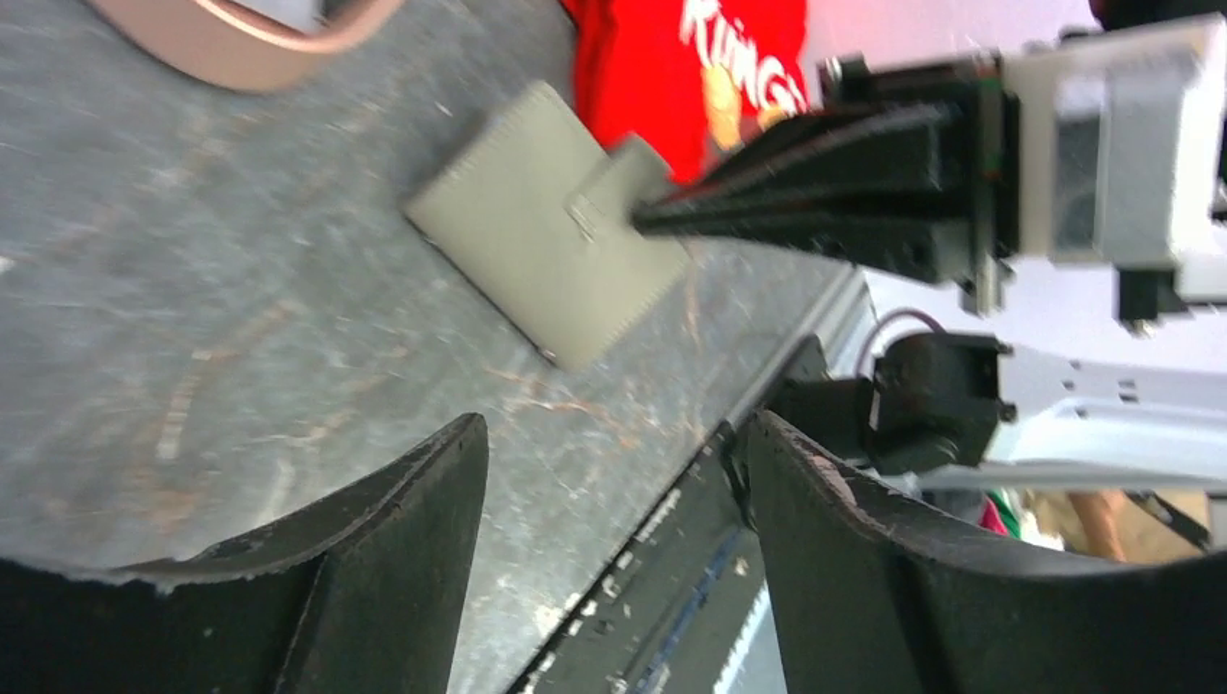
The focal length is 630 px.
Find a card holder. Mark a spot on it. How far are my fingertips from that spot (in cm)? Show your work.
Where the fingertips would meet: at (615, 427), depth ≈ 14.9 cm
Card holder: at (528, 232), depth ≈ 25.3 cm
Forward = object depth - fingertip depth = 25.3 - 14.9 = 10.4 cm
Right of the fingertips ≈ -3.6 cm
Down from the fingertips ≈ -6.6 cm
Straight-line distance = sqrt(forward^2 + right^2 + down^2) = sqrt(10.4^2 + (-3.6)^2 + (-6.6)^2) = 12.8 cm
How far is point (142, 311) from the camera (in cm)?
17.3
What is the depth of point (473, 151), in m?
0.23
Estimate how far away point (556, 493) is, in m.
0.29
